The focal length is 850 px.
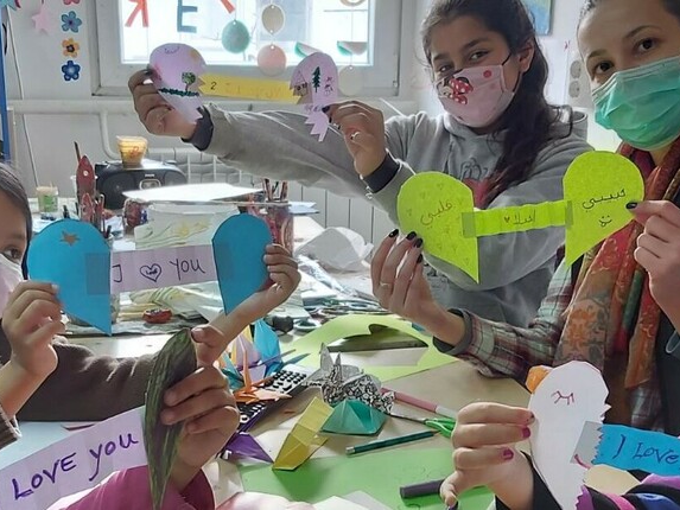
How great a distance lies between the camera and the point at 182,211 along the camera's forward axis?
6.11 feet

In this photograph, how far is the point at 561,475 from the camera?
74 cm

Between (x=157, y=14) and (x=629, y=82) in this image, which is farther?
(x=157, y=14)

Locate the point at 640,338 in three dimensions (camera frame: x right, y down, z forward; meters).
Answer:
(0.42, 0.12, 1.20)

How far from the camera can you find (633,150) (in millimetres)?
1294

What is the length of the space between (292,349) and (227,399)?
0.75 m

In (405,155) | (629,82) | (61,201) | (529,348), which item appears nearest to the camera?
(629,82)

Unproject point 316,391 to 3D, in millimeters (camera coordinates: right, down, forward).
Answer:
(-39, 225, 1393)

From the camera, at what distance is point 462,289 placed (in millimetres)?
1575

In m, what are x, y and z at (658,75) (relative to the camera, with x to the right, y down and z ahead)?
(0.42, -0.24, 1.13)

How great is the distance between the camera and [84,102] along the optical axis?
3423 mm

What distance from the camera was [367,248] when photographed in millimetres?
2500

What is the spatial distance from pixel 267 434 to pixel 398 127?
70 centimetres

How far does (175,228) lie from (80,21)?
2.01 metres

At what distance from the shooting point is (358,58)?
3672mm

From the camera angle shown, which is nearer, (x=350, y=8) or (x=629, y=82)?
(x=629, y=82)

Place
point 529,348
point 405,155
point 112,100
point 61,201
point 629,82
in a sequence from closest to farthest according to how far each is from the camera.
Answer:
point 629,82, point 529,348, point 405,155, point 61,201, point 112,100

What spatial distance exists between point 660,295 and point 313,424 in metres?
0.50

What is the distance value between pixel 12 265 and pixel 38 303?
4.6 inches

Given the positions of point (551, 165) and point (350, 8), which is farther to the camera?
point (350, 8)

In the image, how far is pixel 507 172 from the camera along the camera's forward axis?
1.46 meters

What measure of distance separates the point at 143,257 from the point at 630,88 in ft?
2.22

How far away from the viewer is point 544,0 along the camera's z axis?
113 inches
